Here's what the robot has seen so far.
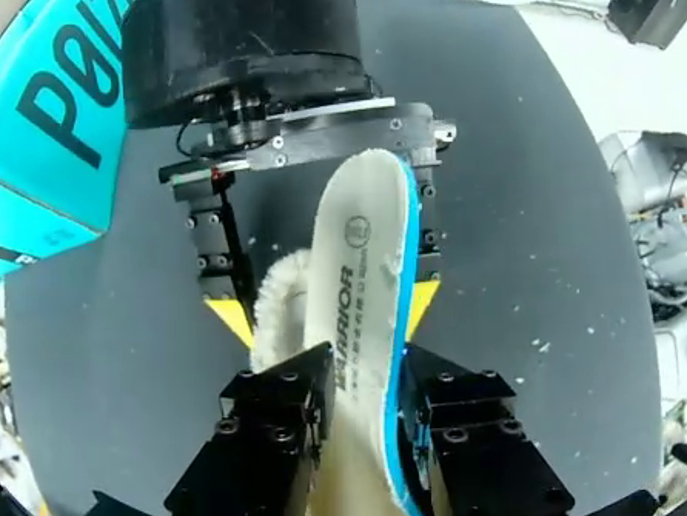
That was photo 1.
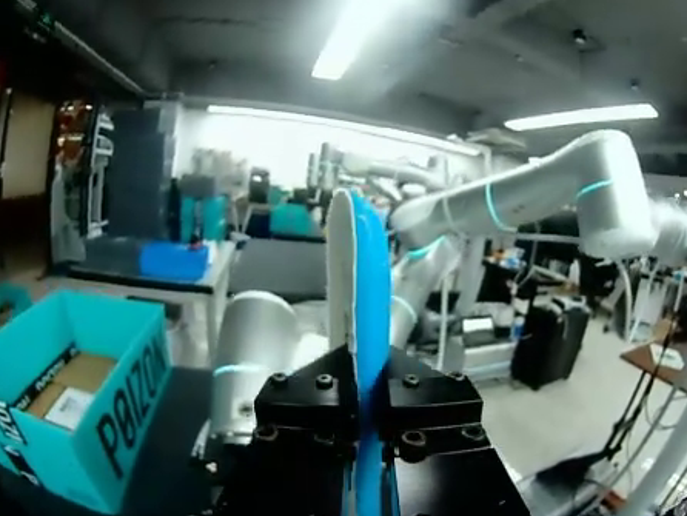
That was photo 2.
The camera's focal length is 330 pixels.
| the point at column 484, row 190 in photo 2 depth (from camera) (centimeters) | 50.7 |
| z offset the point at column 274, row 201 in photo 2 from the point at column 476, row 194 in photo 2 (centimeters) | 412.9 |
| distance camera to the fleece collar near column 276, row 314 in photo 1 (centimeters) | 14.8 |
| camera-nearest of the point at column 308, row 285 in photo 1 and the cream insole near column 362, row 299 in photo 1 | cream insole near column 362, row 299 in photo 1 |
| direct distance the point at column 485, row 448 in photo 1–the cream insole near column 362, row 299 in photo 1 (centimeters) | 6.8 |
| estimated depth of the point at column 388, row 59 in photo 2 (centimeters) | 354.9 |
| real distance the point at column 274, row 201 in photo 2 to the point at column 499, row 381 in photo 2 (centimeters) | 378.9 |
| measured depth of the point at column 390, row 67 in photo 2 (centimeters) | 369.8 |
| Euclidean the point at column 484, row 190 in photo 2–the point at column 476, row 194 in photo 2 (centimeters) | 1.7 |
